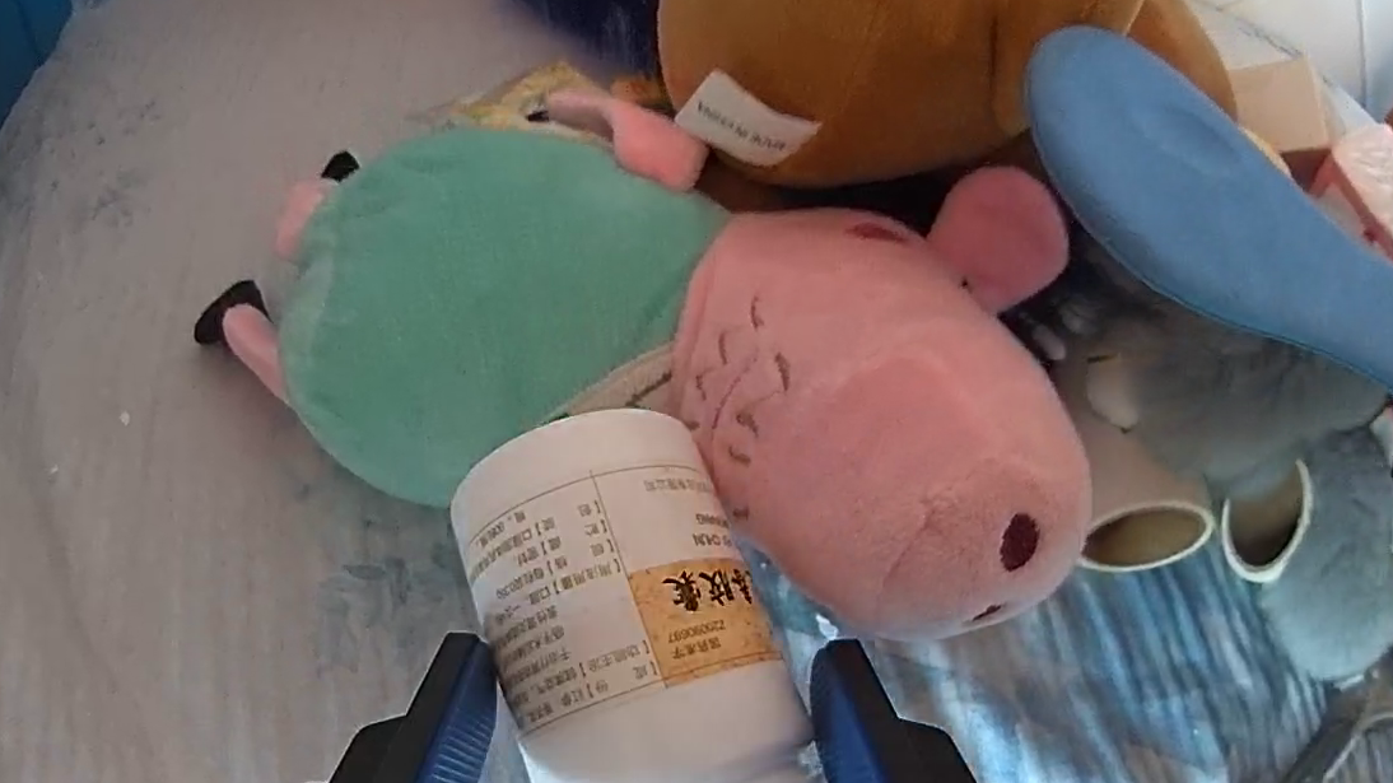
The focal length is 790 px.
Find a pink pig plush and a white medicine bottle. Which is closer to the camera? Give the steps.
Pink pig plush: at (672, 346), depth ≈ 14.6 cm
White medicine bottle: at (641, 665), depth ≈ 10.5 cm
Compare the depths: 10.5 < 14.6
Closer: white medicine bottle
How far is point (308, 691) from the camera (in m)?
0.17
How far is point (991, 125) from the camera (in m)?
0.15
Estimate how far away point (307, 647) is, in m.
0.17
